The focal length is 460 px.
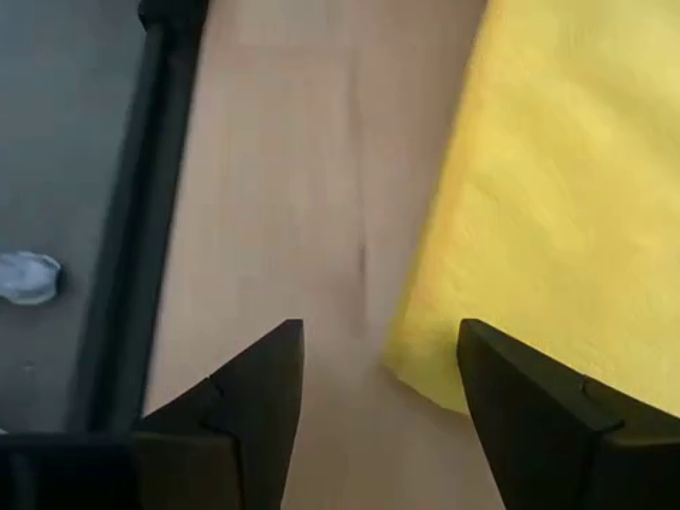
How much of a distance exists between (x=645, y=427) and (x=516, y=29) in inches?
5.31

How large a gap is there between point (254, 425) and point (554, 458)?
4.5 centimetres

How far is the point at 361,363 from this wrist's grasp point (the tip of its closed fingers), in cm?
2.0

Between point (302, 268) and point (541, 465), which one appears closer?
point (541, 465)

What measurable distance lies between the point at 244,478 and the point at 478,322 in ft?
0.206

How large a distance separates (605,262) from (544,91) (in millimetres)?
57

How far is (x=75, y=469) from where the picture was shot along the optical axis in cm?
3.5

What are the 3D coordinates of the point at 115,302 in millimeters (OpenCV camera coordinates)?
(-65, 14, 134)

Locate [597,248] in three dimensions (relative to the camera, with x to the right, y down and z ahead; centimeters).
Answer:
(7.3, -0.2, 12.9)

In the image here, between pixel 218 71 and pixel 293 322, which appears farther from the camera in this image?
pixel 218 71

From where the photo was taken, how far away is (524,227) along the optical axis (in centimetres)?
13.0

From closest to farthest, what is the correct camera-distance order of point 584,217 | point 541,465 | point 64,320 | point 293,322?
point 541,465
point 293,322
point 584,217
point 64,320

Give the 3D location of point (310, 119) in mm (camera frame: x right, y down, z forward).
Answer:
(-9, -44, 151)

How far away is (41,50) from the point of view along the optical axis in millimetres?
1180

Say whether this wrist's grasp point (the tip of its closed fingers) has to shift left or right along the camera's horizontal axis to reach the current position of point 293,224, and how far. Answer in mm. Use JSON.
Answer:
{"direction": "left", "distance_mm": 26}

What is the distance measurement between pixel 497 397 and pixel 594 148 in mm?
94

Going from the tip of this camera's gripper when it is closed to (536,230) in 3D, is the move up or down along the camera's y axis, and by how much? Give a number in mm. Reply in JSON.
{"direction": "up", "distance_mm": 26}

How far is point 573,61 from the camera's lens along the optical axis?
0.482ft

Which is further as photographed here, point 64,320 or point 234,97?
point 64,320

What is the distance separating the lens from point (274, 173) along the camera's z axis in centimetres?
14.5

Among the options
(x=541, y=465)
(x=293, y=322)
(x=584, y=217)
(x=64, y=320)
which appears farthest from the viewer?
(x=64, y=320)

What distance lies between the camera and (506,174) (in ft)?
0.442

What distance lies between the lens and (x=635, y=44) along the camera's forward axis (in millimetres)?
149

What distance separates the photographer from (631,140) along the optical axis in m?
0.139

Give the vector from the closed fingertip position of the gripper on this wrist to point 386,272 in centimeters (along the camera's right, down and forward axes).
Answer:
(0.1, -1.4, 2.4)

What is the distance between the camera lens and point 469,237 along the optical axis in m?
0.128

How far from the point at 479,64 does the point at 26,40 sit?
1439mm
